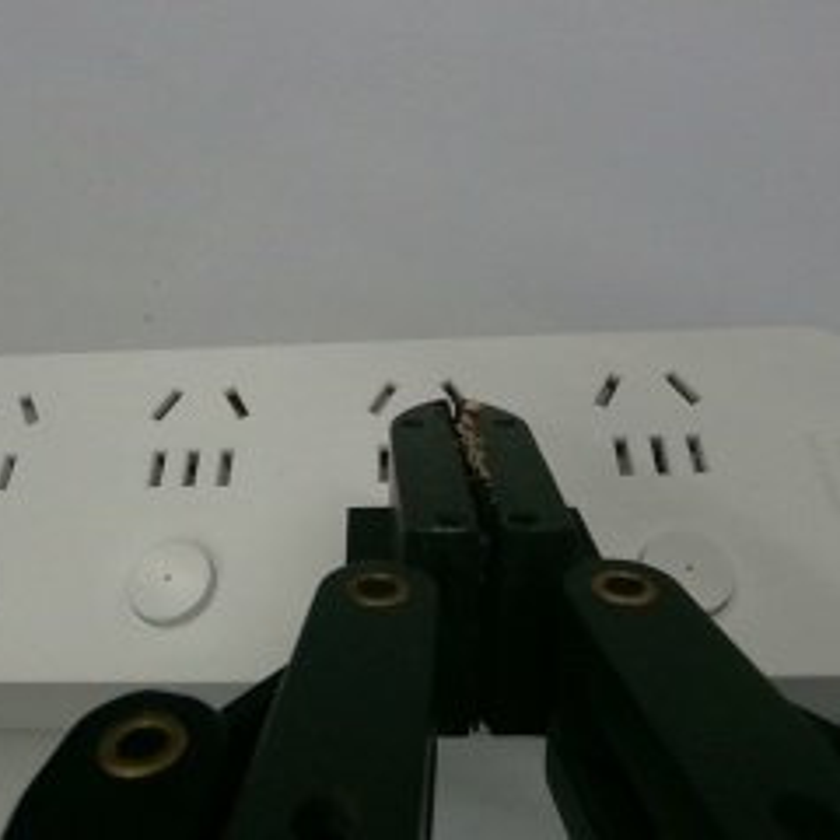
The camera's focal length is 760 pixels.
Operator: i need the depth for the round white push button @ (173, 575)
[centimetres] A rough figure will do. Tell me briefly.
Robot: Around 12 centimetres.
